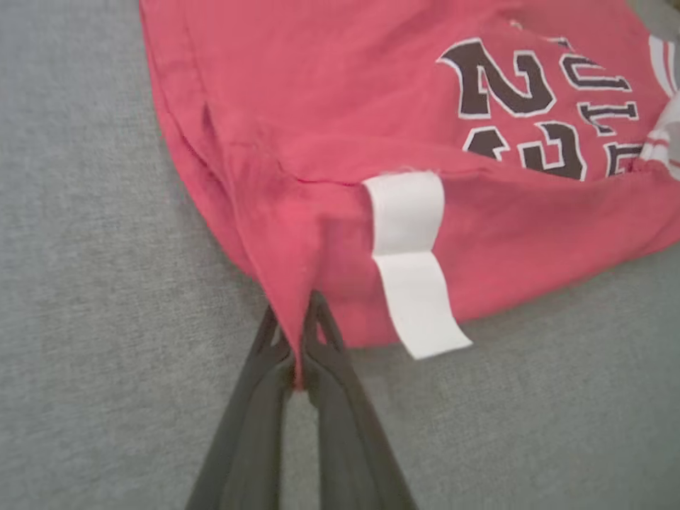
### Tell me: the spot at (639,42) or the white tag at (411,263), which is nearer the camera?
The white tag at (411,263)

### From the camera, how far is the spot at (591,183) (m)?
0.195 meters

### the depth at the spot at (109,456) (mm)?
94 millimeters

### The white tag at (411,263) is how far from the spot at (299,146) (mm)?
63 millimeters

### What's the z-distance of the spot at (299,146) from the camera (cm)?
13.8 centimeters

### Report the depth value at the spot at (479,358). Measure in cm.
15.5 centimeters

